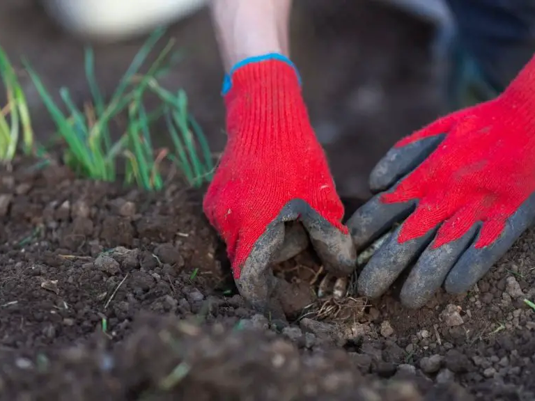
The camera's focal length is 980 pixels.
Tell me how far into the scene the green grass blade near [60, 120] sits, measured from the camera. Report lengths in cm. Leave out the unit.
76.9
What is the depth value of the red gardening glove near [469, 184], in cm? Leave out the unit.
66.4
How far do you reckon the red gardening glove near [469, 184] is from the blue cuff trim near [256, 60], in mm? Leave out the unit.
177
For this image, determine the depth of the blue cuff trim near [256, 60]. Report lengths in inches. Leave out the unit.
27.8
